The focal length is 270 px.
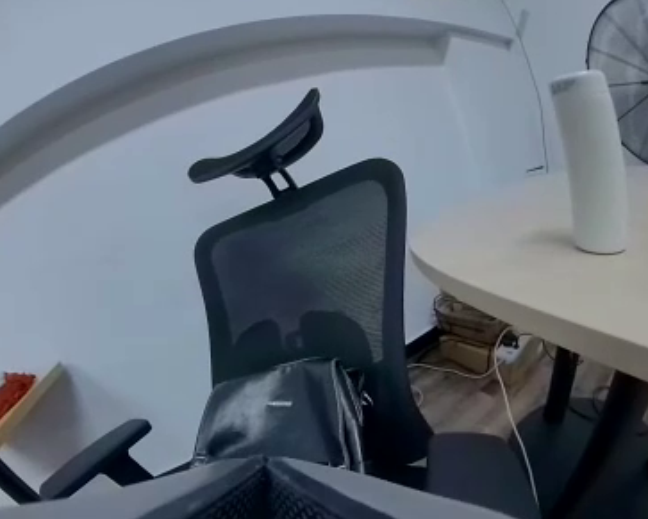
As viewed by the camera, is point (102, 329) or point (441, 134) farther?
point (441, 134)

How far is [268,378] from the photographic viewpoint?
0.369 m

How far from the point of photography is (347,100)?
3.383 ft

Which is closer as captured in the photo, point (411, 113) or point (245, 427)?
point (245, 427)

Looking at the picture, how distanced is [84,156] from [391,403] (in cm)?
104.3

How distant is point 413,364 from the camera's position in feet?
3.928

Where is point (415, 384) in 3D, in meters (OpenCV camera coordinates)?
(0.409, 0.512, 1.069)

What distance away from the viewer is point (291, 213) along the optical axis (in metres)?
0.597

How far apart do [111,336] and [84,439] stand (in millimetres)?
459

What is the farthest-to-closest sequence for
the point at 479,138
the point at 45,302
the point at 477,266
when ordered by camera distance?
the point at 479,138 → the point at 45,302 → the point at 477,266

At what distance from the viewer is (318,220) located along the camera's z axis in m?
0.561

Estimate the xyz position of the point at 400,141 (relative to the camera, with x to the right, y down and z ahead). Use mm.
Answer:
(322, -492, 1144)

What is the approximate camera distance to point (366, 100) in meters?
1.069

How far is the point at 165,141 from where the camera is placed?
758 mm

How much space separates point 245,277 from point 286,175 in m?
0.252

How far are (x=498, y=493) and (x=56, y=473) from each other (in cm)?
59.0

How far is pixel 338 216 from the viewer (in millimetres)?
546

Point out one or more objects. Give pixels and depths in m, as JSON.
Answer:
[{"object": "chair", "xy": [304, 266], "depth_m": 0.535}]
